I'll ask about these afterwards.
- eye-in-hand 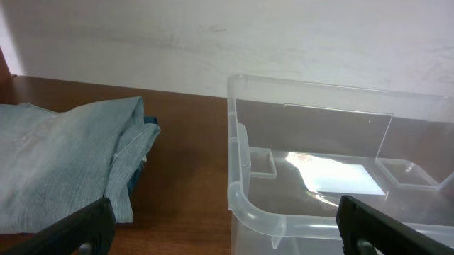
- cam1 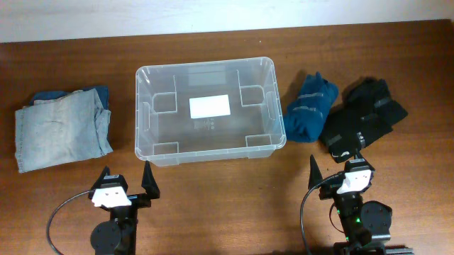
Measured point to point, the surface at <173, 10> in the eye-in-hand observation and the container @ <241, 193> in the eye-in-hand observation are 51 cm apart.
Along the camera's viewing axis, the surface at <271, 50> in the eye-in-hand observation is 57 cm out.
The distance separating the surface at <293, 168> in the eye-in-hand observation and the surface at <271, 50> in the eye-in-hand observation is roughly 31 cm.
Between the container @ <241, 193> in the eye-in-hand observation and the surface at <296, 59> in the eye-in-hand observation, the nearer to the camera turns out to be the container @ <241, 193> in the eye-in-hand observation.
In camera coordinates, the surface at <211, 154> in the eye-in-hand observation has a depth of 41 cm.
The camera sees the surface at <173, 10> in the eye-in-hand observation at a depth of 53 cm.
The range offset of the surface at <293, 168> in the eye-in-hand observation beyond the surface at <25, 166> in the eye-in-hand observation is 16 cm.
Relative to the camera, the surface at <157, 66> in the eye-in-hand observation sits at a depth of 59 cm.
